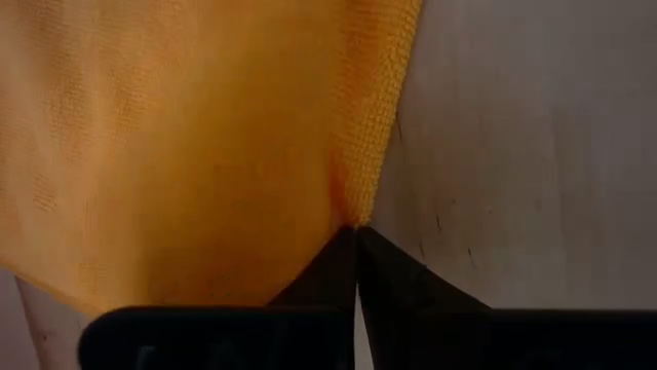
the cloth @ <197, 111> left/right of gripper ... Left
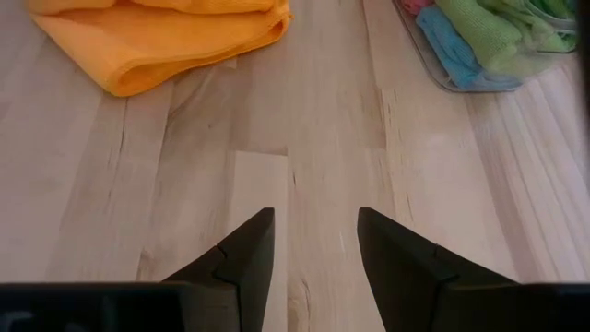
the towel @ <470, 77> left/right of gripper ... Right
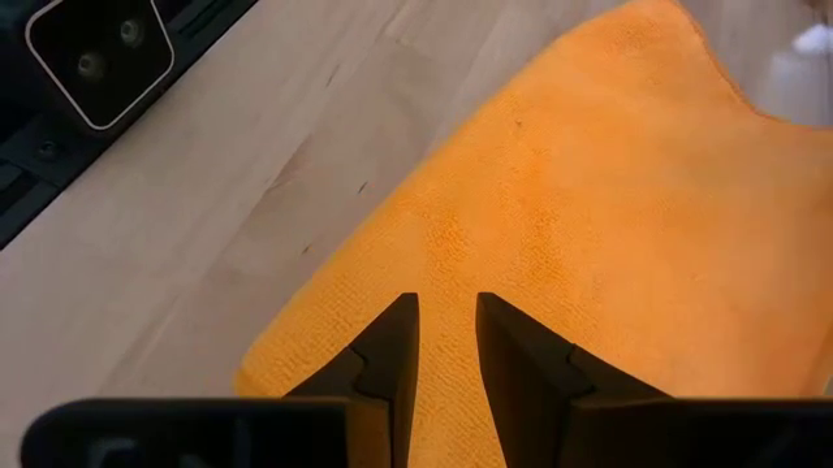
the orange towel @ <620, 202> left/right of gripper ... Right
